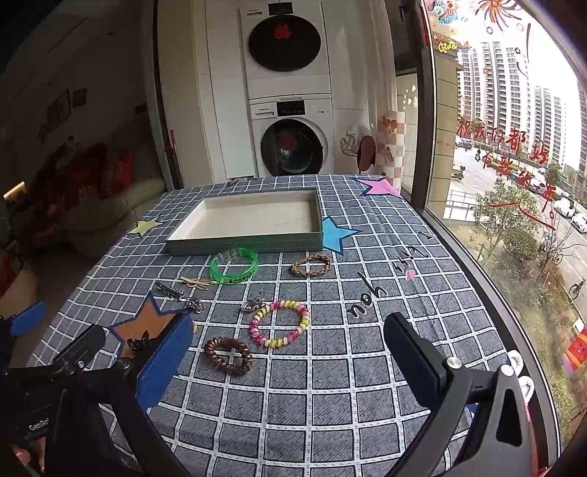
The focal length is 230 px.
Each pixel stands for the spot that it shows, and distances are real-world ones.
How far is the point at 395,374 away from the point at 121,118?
282.8 centimetres

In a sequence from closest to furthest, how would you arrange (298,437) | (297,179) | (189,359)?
1. (298,437)
2. (189,359)
3. (297,179)

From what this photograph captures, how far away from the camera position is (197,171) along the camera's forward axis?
133.3 cm

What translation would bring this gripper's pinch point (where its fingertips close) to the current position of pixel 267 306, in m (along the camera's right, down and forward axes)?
(-0.025, 0.033, 0.146)

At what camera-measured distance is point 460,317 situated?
0.22 meters

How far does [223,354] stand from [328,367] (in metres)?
0.12

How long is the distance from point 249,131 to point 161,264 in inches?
56.32

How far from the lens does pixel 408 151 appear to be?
1178mm

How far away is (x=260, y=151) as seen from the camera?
1545 millimetres

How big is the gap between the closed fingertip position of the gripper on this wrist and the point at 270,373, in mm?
121

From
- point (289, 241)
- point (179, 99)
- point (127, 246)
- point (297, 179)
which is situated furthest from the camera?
point (179, 99)

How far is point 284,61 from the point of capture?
114.6 centimetres

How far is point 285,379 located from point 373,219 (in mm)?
358

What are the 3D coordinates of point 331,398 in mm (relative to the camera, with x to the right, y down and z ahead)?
(43, 142, 181)

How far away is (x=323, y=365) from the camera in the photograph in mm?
211

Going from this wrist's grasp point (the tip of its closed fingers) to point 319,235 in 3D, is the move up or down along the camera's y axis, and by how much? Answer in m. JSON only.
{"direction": "up", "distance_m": 0.061}

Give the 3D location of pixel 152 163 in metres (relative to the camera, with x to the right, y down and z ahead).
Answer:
(-1.043, -0.675, 1.423)

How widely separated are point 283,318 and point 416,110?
1565 mm

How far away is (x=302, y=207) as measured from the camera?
0.51m

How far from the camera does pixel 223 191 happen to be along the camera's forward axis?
667 millimetres

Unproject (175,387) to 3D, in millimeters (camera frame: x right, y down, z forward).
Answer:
(-122, 150, 192)

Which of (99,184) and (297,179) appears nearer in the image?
(297,179)

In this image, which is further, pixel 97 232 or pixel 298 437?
pixel 97 232

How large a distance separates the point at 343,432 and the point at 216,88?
184.0 centimetres

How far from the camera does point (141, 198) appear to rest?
1.16 m

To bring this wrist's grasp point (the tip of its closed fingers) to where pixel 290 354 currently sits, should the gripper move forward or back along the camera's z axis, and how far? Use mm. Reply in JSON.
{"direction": "forward", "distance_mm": 95}

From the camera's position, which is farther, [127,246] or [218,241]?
[127,246]
